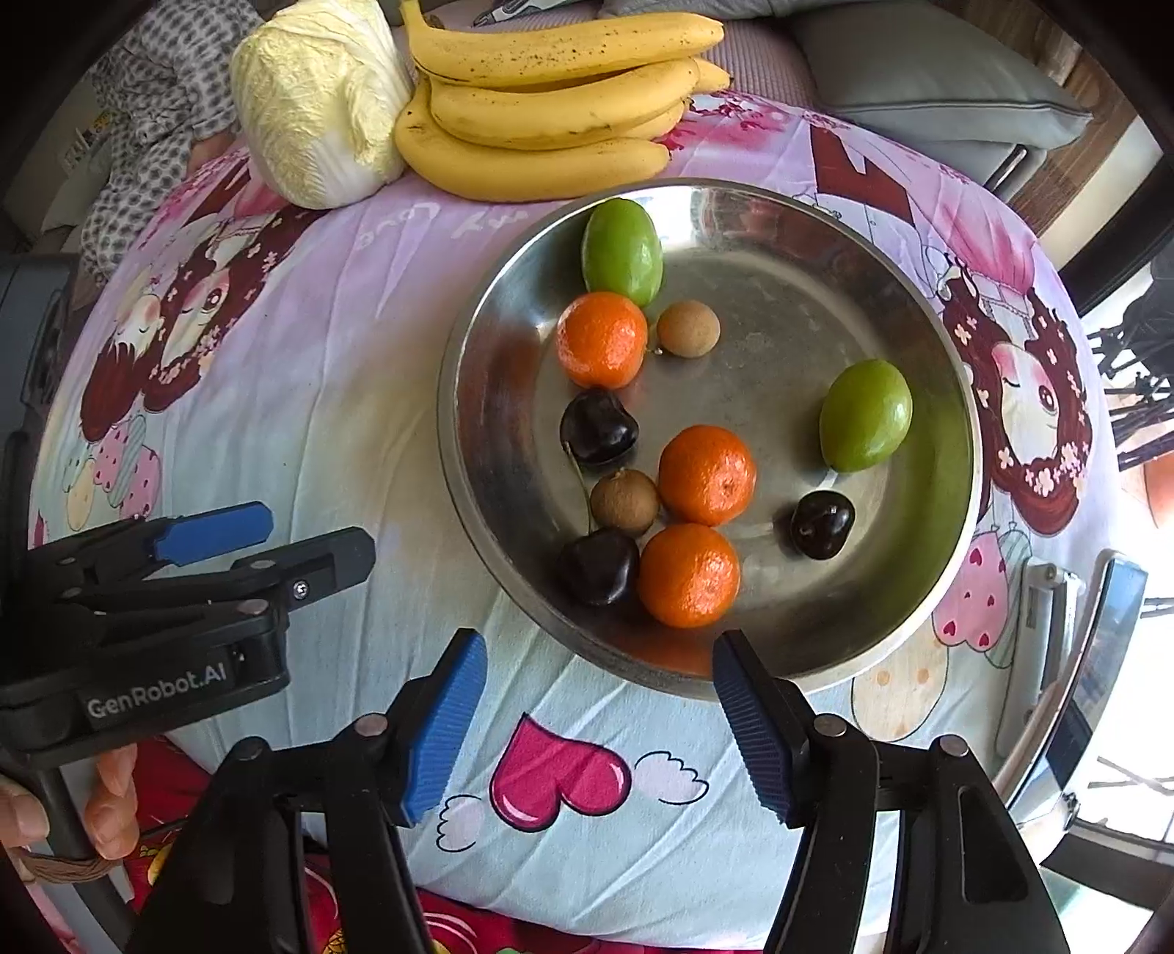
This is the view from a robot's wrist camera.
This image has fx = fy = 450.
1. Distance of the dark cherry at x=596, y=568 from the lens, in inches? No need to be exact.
About 6 in.
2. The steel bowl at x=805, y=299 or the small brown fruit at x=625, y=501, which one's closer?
The small brown fruit.
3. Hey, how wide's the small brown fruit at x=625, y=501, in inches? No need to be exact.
About 1 in.
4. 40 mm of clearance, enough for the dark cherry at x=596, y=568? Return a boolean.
True
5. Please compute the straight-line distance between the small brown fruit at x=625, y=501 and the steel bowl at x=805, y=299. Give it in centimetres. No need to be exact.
About 15 cm.
